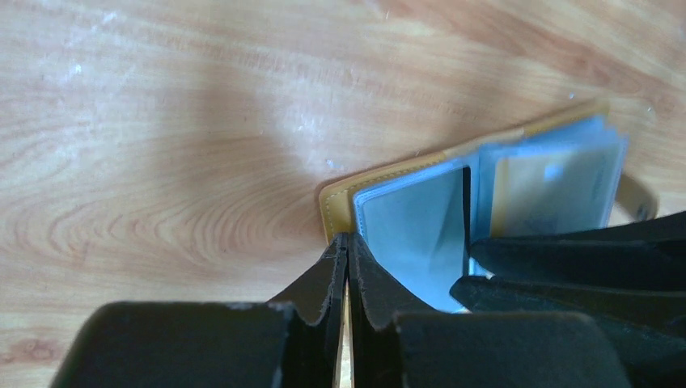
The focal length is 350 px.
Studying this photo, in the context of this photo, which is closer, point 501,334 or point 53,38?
point 501,334

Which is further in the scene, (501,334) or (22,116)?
(22,116)

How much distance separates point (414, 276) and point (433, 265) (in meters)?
0.011

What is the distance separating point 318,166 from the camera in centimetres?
13.6

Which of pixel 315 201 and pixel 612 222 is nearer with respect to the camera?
pixel 315 201

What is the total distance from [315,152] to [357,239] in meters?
0.037

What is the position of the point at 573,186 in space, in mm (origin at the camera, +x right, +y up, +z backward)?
(113, 6, -174)

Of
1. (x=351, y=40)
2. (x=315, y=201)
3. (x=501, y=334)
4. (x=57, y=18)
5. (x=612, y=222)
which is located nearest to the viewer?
(x=501, y=334)

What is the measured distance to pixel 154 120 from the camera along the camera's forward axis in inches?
4.26

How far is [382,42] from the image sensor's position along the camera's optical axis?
12.5 centimetres

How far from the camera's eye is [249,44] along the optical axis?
11.0 centimetres

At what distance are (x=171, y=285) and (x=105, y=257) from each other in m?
0.025

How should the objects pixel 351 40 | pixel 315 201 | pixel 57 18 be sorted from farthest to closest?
1. pixel 315 201
2. pixel 351 40
3. pixel 57 18

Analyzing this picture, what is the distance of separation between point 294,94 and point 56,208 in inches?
3.28

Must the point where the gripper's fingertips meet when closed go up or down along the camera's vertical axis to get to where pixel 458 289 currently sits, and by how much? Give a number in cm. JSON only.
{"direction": "down", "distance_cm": 2.4}

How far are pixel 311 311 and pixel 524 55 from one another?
0.474 feet

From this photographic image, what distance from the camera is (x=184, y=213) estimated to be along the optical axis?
4.87 inches

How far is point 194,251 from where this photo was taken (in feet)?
0.429

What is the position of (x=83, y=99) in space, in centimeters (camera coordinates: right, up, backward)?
(-7.6, 2.8, -9.9)

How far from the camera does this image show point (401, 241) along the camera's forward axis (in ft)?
0.528

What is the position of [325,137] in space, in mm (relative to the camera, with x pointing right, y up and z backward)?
(-9, 23, -132)

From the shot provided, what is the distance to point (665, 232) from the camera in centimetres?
12.9

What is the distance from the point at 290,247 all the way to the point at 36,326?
0.091 meters

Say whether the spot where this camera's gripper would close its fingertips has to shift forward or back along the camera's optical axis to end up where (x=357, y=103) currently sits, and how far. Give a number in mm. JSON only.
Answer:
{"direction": "back", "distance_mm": 18}

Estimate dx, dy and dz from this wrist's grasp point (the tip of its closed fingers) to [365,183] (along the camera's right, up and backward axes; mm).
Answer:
(8, 23, 3)

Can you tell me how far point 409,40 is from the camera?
129 mm

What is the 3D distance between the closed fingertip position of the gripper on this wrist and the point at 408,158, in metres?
0.043
